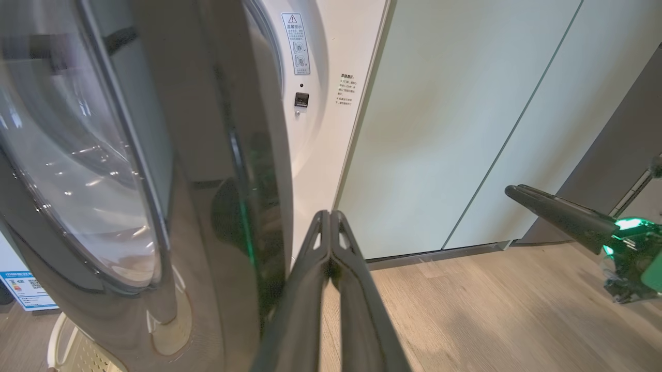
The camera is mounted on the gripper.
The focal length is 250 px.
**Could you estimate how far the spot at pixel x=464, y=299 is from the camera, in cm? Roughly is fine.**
76 cm.

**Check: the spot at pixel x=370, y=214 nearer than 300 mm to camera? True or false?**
False.

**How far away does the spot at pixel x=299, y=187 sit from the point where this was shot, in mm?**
468 mm.

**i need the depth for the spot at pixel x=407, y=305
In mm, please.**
693 mm.

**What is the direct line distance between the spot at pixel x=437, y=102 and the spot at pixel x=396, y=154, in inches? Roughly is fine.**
5 in.

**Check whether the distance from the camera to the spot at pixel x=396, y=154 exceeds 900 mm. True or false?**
False.

